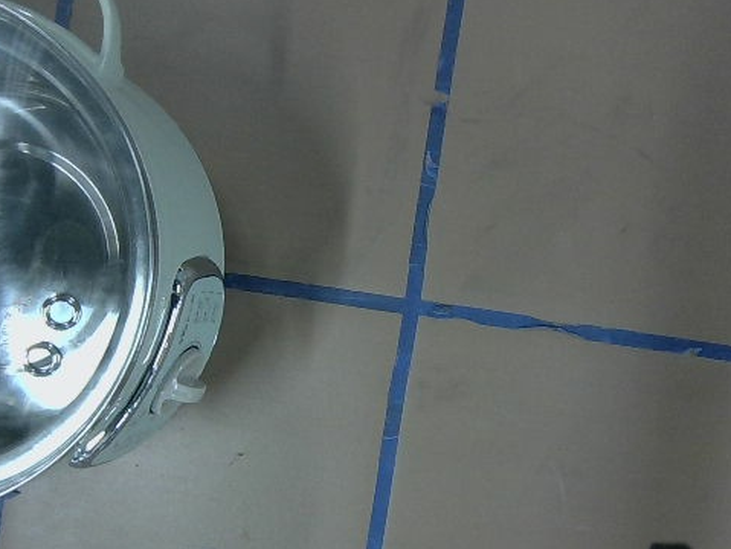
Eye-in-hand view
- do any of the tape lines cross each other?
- yes, near the middle
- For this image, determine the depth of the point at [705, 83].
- 43.3 cm
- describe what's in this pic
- A pale round cooking pot with a clear lid sits at the left on a brownish-gray surface marked with crossing blue tape lines.
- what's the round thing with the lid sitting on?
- a brownish-gray surface marked with tape
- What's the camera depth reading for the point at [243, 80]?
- 44.8 cm
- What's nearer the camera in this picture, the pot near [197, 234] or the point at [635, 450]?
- the pot near [197, 234]
